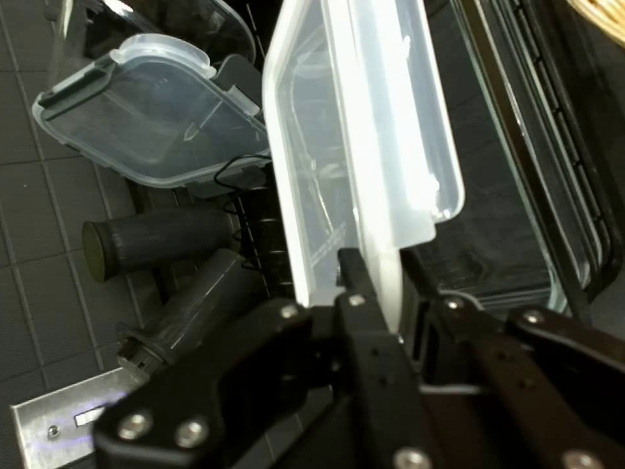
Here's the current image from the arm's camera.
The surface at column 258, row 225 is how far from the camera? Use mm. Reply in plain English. Measured from the camera, the surface at column 258, row 225 is 442mm away.
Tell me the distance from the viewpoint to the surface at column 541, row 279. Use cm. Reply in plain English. In this image, the depth of the surface at column 541, row 279 is roughly 26cm.
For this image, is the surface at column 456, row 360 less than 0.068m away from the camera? No.
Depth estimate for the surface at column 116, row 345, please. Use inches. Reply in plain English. The camera sees the surface at column 116, row 345 at a depth of 19in.
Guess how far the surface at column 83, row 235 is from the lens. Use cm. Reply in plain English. The range from the camera to the surface at column 83, row 235 is 43cm.
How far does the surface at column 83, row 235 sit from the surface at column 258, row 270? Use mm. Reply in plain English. In the real scene, the surface at column 258, row 270 and the surface at column 83, row 235 are separated by 164mm, point to point.
